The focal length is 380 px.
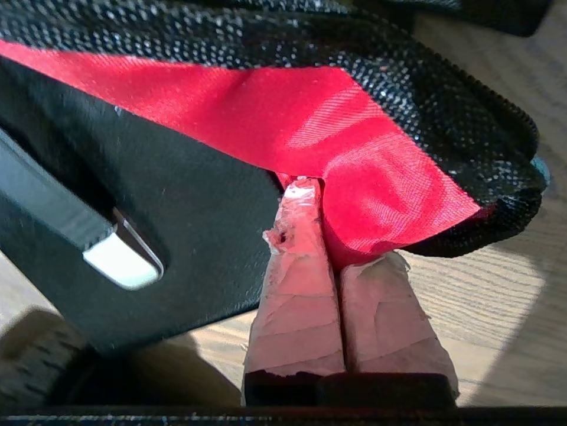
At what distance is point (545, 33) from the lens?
21.8 cm

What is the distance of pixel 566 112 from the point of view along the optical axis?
9.26 inches

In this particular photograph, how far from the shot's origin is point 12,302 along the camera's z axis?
54.3 centimetres

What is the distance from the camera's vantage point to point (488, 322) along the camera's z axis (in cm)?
33.5

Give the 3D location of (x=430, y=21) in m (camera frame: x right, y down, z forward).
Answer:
(0.090, -0.117, 0.230)

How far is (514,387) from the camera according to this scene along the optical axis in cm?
36.8

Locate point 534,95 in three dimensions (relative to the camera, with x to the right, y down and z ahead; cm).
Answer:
(15.9, -7.4, 23.5)

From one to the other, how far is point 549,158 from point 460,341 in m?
0.189

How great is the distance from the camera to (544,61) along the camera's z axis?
0.738 ft

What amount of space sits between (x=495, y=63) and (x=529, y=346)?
255 mm

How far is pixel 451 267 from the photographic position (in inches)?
12.42

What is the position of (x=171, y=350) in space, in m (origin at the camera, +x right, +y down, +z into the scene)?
(-0.142, 0.175, 0.488)

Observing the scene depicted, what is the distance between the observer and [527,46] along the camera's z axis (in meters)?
0.223

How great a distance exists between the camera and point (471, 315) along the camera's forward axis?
13.24 inches

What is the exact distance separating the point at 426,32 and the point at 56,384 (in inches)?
18.60
